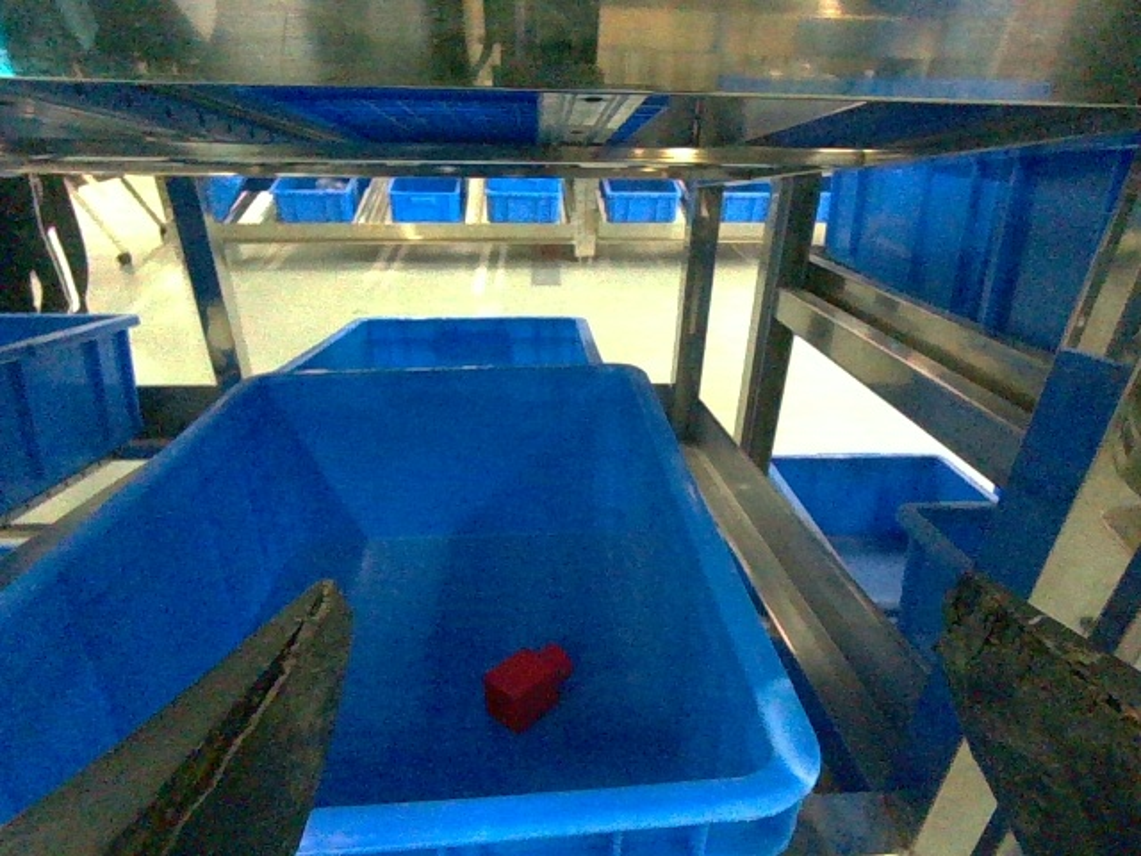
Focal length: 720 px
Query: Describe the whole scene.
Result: A gripper's two dark fingers reach over an open blue plastic bin with a small red block inside. The bin sits within a metal rack, with other blue bins around it. Beyond a pale floor, a row of more blue bins stands in the background.
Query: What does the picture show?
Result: It shows a gripper's view into a blue bin on a metal rack, with one small red block inside and more blue bins nearby.
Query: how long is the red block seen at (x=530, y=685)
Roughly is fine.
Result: 6 centimeters
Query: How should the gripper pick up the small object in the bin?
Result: Reach in from above and gently pinch its sides.
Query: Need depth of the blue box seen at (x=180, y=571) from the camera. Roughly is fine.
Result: 45 centimeters
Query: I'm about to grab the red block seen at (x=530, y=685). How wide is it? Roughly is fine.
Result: 4 centimeters
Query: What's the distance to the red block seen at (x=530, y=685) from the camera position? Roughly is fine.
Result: 46 centimeters
